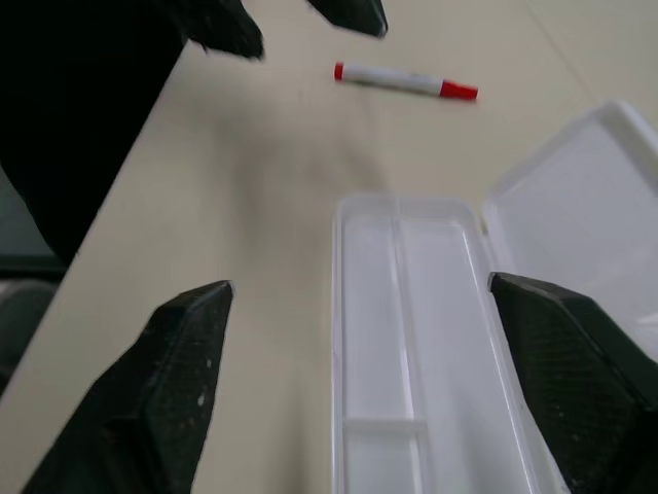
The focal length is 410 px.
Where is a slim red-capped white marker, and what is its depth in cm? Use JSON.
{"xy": [387, 77], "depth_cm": 35.3}
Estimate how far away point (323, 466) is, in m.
0.179
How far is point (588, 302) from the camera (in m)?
0.073
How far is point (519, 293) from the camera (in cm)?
8.8
